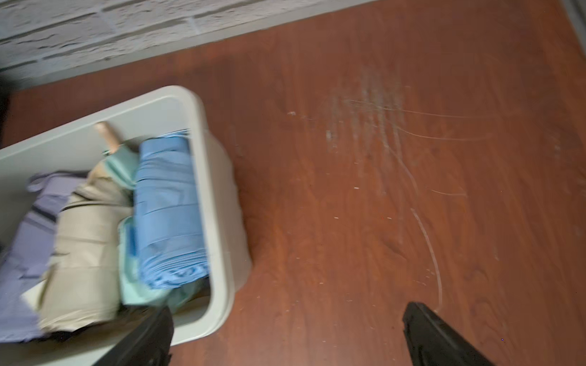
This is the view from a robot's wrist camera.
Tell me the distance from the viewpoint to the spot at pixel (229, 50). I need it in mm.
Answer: 419 mm.
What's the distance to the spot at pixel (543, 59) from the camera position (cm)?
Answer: 33.0 cm.
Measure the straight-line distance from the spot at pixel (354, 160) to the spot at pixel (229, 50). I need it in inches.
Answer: 11.1 in.
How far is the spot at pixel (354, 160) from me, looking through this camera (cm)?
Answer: 33.8 cm.
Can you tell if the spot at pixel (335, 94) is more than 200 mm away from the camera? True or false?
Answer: True.
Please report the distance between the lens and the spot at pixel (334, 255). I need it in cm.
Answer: 31.4 cm.
